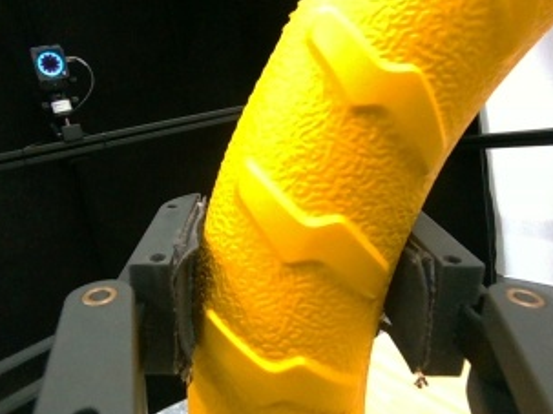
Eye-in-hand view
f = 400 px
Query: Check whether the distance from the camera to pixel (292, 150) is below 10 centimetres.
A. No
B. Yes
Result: B.
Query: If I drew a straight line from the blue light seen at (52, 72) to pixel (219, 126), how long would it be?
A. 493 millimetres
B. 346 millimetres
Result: A.
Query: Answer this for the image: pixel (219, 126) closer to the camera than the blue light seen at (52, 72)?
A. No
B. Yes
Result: A.
